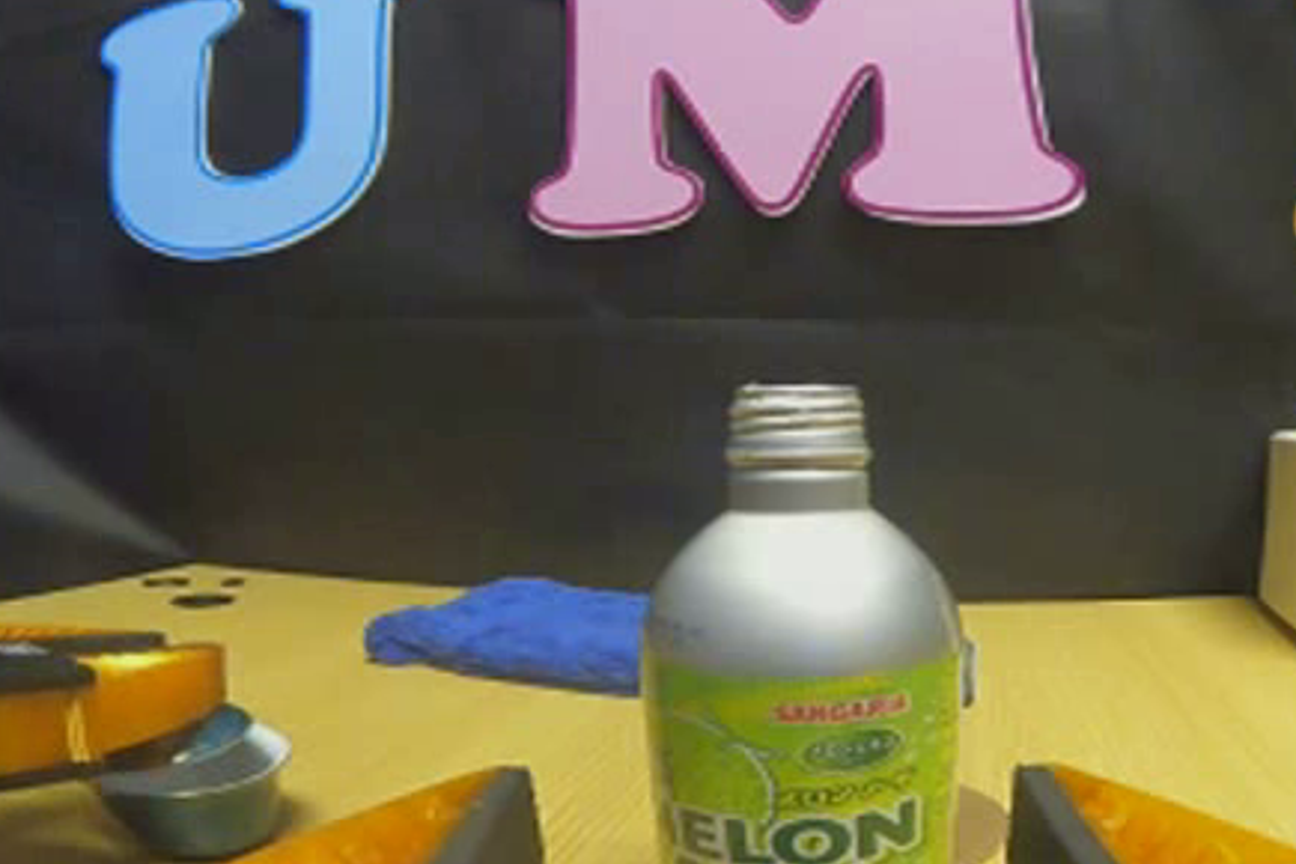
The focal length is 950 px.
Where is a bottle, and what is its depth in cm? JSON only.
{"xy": [802, 656], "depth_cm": 17.9}
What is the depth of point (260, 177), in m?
0.615
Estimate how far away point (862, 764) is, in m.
0.182
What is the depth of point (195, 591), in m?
0.669
